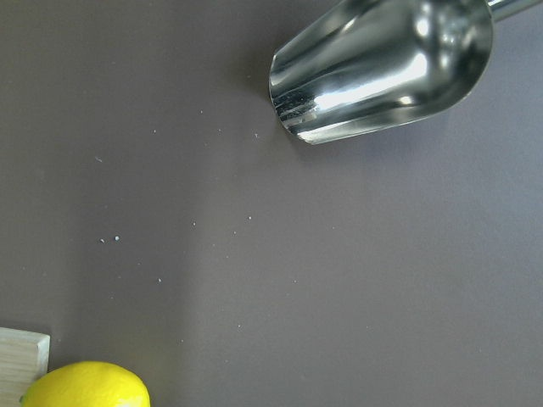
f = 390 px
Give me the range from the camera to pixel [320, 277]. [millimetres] 313
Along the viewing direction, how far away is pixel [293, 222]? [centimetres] 30.7
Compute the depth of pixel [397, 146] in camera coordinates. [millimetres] 304
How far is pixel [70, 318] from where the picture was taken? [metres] 0.309
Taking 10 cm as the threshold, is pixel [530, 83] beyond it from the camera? yes
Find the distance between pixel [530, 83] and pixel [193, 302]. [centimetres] 31.3
